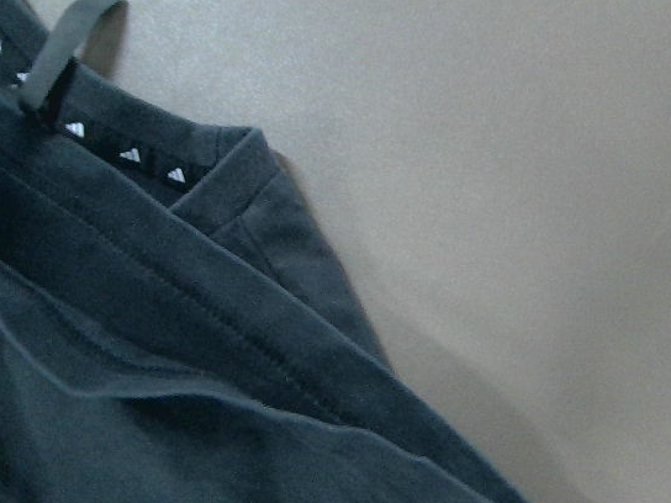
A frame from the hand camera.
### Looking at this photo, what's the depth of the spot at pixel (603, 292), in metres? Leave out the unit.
0.169

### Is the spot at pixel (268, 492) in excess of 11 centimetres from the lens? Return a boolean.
true

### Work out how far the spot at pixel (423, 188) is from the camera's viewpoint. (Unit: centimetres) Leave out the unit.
18.3

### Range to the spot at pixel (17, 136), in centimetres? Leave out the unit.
19.6

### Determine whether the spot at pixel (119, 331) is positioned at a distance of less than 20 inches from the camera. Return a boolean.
true

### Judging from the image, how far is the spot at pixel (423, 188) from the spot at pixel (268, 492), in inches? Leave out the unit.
4.1

